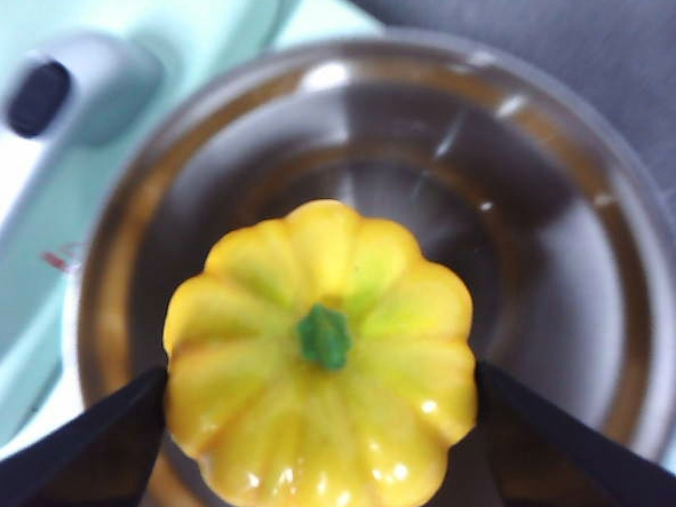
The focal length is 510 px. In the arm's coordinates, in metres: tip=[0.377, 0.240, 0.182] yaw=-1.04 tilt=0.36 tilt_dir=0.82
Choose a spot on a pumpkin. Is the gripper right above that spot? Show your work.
Pumpkin: pixel (321, 369)
Going straight down, the gripper lands at: (323, 382)
Offset right in the picture: about 0.001 m
Offset up in the picture: about 0.008 m
Picture right, in the arm's axes = (cos(yaw), sin(yaw)) = (cos(-1.04), sin(-1.04)) = (0.506, -0.862)
Picture up, in the arm's axes = (-sin(yaw), cos(yaw)) = (0.862, 0.506)
Move = offset right * picture right + offset up * picture up = 0.001 * (0.506, -0.862) + 0.008 * (0.862, 0.506) = (0.007, 0.003) m
New position = tip + move = (0.377, 0.240) + (0.007, 0.003) = (0.384, 0.243) m
Length of the move = sqrt(0.007^2 + 0.003^2) = 0.008 m
Lined up (within 0.02 m)? 0.008 < 0.02, so yes
